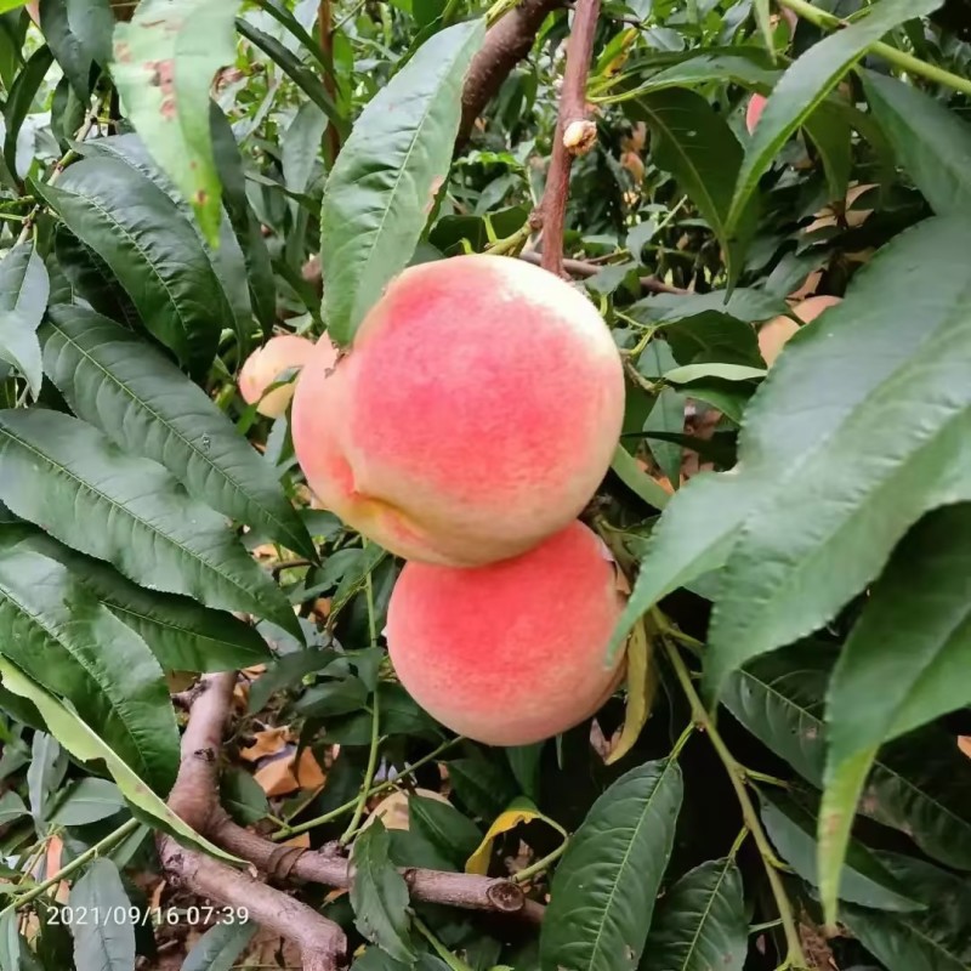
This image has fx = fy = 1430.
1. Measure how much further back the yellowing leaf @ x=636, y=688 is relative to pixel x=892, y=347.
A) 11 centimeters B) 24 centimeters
A
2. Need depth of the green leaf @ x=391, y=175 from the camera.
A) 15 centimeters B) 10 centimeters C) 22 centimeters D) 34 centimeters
D
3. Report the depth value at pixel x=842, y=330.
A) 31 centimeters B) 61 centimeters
A
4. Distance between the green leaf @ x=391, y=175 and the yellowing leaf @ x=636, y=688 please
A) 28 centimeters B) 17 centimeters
B
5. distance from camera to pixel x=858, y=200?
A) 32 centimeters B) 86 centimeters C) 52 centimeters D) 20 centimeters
C
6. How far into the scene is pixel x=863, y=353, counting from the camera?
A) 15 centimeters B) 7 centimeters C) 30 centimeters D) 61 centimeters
C
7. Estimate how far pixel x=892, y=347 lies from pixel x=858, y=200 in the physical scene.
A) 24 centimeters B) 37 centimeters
A
